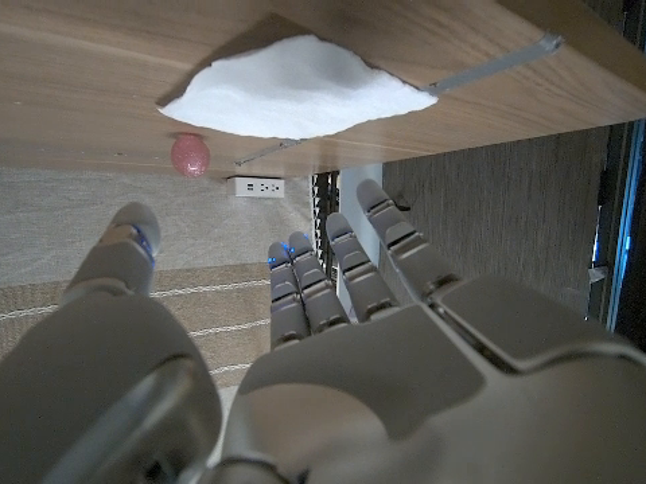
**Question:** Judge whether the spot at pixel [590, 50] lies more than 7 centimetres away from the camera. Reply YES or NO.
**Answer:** YES

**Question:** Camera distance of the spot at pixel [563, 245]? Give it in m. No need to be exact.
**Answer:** about 1.36 metres

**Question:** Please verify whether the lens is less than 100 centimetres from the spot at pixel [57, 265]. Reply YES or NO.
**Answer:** YES

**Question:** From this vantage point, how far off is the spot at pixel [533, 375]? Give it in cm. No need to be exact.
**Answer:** about 6 centimetres

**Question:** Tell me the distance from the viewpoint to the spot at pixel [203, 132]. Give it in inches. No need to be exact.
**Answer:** about 12 inches

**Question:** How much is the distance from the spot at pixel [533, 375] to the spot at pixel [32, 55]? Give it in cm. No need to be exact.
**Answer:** about 23 centimetres

